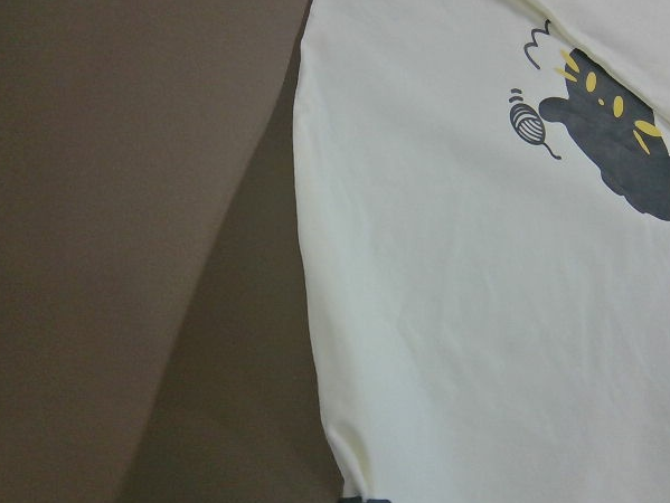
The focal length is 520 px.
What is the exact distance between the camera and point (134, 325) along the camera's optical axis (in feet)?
0.725

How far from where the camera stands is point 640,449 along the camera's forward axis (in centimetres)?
32.8

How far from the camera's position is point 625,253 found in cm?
36.2

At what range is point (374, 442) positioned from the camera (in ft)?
0.565

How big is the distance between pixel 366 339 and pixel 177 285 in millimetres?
97

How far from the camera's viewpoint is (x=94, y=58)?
0.234 meters

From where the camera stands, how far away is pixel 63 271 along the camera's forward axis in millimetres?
213

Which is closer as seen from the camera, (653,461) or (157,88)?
(157,88)

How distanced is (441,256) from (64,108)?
201 millimetres

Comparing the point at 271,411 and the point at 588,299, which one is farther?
the point at 588,299

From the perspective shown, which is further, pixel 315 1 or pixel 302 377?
pixel 315 1

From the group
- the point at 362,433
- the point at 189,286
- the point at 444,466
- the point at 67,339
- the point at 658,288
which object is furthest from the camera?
the point at 658,288

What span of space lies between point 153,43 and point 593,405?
1.047 feet

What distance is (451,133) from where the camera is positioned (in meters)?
0.313

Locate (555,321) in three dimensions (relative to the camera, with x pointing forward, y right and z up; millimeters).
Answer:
(319, 134, -43)

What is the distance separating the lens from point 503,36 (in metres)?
0.349

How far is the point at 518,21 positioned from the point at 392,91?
127 millimetres

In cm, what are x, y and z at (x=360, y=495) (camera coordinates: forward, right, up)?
(16.6, 0.8, -7.8)

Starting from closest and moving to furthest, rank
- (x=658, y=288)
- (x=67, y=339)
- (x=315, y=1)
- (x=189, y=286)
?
(x=67, y=339), (x=189, y=286), (x=315, y=1), (x=658, y=288)

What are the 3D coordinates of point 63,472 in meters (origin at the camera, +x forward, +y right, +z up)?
(0.201, -0.106, -0.086)

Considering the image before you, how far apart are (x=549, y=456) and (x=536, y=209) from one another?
14.8 centimetres

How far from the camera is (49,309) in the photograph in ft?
0.684

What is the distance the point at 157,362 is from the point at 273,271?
6.7 cm
